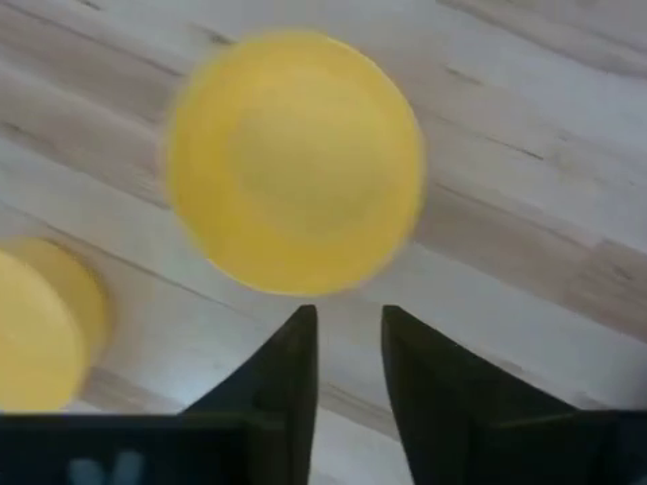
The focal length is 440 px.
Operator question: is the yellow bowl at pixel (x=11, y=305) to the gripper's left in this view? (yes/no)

yes

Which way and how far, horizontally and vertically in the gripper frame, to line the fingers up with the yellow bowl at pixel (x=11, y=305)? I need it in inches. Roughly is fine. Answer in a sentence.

To line the gripper up with the yellow bowl at pixel (x=11, y=305) in its own frame, it should move 8 in to the left and 3 in down.

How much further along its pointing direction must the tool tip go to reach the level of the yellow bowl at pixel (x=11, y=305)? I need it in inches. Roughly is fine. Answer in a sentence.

The forward distance from the fingertips along the tool axis to the yellow bowl at pixel (x=11, y=305) is 7 in.

